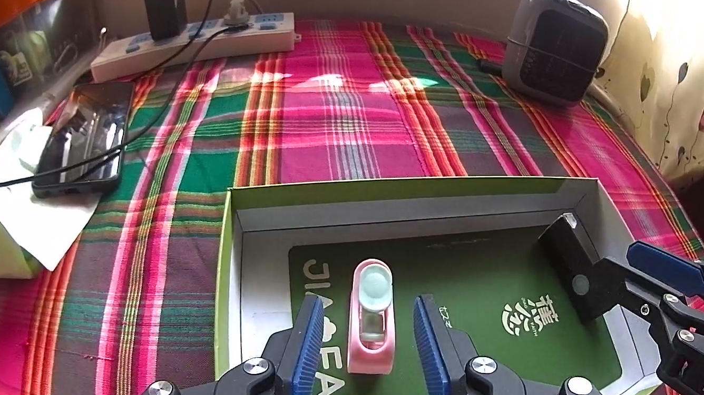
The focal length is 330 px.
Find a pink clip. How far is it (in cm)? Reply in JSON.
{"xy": [371, 350], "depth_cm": 12.2}
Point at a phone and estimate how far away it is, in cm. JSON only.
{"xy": [101, 108], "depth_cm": 20.7}
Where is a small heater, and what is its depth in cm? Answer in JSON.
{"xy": [558, 37], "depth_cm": 26.2}
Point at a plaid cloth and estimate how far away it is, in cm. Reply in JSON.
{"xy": [107, 338], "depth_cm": 12.2}
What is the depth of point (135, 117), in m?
0.226
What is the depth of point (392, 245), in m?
0.178
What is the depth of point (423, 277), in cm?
16.8
